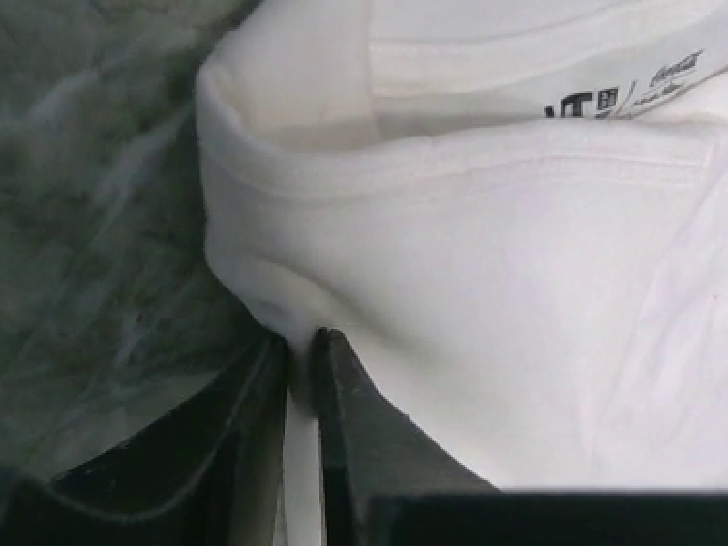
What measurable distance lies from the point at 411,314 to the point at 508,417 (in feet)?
0.184

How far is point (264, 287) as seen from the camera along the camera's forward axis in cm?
14.1

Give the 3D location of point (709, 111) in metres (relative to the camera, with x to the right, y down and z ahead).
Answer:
(0.092, -0.043, 0.204)

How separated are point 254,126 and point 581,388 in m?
0.139

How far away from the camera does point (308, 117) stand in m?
0.133

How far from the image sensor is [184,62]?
0.380 ft

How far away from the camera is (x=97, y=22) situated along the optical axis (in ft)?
0.345

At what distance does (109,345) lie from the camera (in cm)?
13.0

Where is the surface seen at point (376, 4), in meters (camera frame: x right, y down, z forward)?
(0.002, -0.047, 0.132)

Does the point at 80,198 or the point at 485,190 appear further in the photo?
the point at 485,190

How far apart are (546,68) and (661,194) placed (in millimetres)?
63

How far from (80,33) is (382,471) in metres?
0.073

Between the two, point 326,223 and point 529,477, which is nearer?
point 326,223

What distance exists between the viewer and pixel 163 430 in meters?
0.093

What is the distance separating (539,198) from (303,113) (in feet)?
0.226

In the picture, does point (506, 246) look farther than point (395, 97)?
Yes

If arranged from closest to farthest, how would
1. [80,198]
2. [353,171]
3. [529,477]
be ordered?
[80,198] < [353,171] < [529,477]

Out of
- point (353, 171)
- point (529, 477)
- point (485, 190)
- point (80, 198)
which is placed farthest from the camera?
point (529, 477)

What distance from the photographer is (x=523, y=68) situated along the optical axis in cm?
15.8

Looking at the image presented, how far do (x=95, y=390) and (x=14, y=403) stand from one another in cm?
1.4

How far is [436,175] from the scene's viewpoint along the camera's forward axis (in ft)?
0.513

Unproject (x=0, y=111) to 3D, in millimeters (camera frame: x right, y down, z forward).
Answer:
(-51, -23, 103)

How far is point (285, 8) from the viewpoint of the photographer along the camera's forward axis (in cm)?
12.1
